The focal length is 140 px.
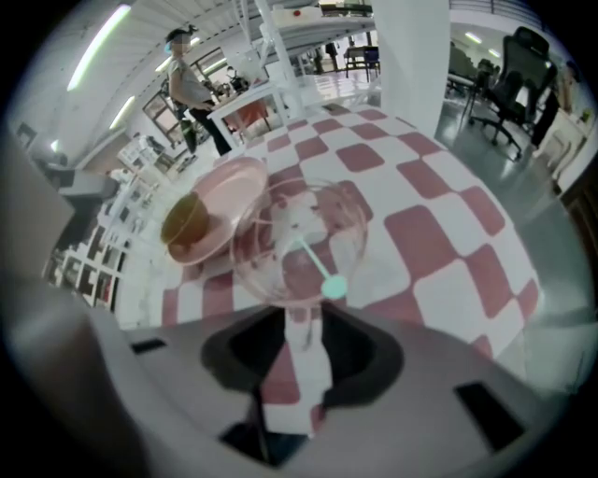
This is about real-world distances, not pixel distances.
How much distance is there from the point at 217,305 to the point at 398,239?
0.250m

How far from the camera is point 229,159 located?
14.58 inches

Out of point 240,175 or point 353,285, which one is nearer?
point 353,285

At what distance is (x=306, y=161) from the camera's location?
0.832 ft

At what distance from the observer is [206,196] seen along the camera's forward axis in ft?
0.955

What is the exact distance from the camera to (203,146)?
3.057 meters

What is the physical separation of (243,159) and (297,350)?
341 mm

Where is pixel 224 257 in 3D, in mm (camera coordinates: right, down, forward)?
(-123, 36, 200)

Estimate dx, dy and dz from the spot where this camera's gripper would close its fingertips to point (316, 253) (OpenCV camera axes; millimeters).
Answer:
(20, -32, 43)

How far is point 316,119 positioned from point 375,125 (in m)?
0.179

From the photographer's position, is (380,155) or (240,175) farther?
(240,175)

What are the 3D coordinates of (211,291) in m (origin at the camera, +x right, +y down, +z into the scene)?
(-0.137, 0.086, 0.178)

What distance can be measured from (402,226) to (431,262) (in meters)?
0.054

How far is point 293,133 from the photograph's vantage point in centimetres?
33.4

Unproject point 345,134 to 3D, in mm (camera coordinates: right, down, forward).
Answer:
(92, -223, 269)

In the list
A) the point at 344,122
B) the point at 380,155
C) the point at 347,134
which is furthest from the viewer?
the point at 344,122

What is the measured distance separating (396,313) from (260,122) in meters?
3.432

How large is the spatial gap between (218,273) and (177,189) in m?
3.208

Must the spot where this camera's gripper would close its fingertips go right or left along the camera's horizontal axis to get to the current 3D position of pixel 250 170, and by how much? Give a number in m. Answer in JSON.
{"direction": "left", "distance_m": 0.102}

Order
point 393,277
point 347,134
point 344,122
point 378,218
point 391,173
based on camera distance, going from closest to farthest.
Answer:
point 393,277 → point 378,218 → point 391,173 → point 347,134 → point 344,122

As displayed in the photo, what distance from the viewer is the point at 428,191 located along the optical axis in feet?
0.516

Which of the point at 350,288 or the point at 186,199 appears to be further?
the point at 186,199

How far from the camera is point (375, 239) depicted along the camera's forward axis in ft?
0.499

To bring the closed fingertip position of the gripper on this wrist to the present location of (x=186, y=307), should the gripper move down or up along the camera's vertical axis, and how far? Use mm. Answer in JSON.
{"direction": "down", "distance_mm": 69}

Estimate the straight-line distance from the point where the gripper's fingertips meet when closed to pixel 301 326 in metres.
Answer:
0.050

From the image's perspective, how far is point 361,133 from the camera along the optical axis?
10.22 inches

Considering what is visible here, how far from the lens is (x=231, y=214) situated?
0.759 feet
